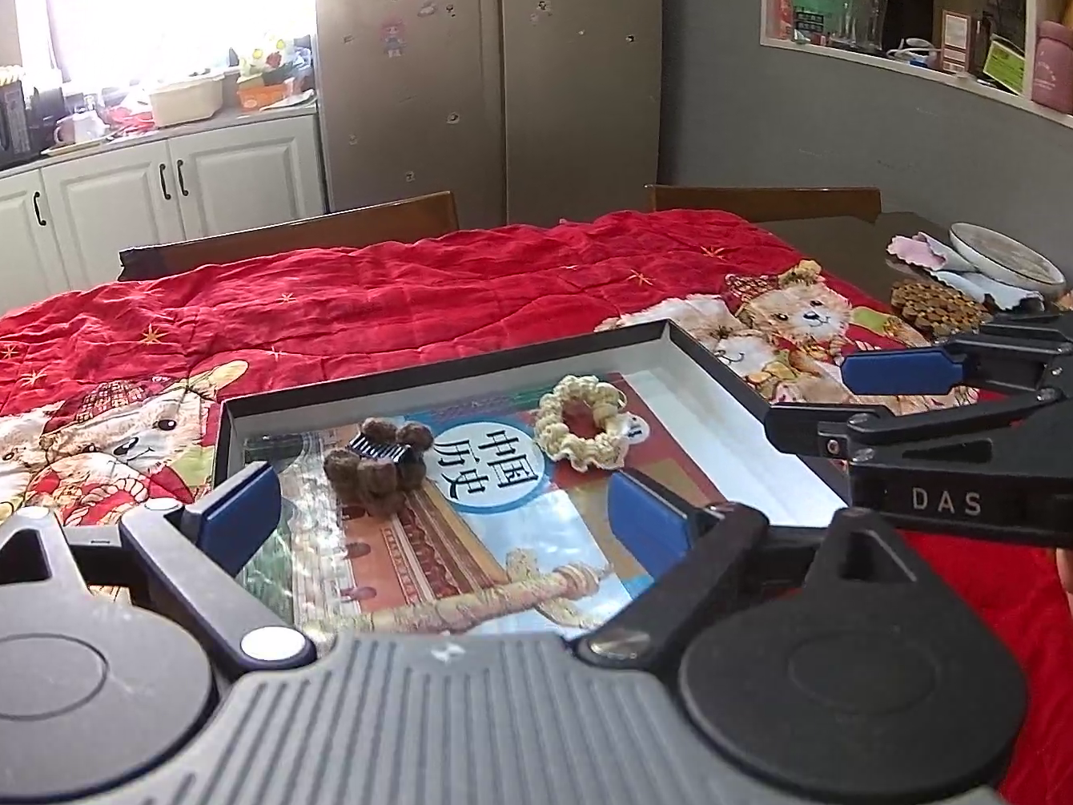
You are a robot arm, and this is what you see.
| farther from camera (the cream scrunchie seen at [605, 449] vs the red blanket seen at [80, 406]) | the red blanket |
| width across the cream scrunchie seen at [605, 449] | 54mm |
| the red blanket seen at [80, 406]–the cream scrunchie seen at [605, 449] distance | 391mm |
